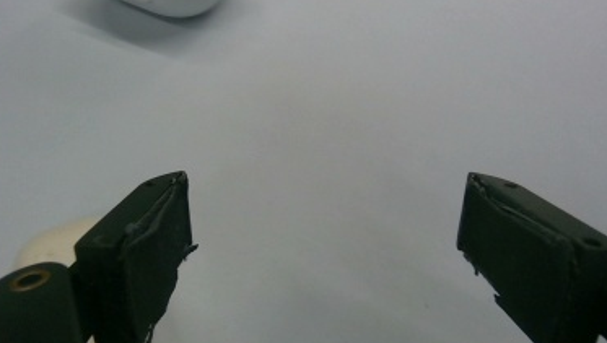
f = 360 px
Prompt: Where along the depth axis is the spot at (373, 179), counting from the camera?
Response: Its depth is about 0.200 metres.

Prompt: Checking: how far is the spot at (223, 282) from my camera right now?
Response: Close to 0.169 metres.

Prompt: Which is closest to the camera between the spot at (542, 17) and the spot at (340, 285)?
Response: The closer one is the spot at (340, 285).

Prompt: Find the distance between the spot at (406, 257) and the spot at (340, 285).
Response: It's about 0.036 metres.

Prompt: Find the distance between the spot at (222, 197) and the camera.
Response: Estimated at 0.193 metres.

